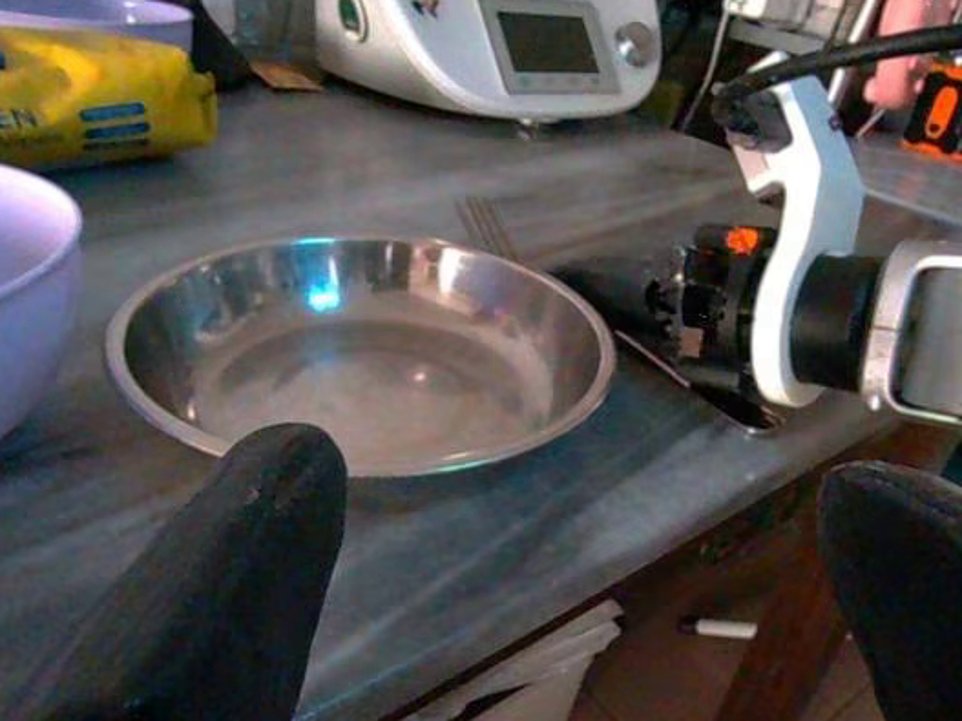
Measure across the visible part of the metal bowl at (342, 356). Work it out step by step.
Real span: about 15.7 cm
Endpoints: (108, 356), (614, 356)
Span in the image = 614 - 108 = 506 px
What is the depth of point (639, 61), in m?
0.668
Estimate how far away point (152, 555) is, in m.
0.069
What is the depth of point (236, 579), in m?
0.067
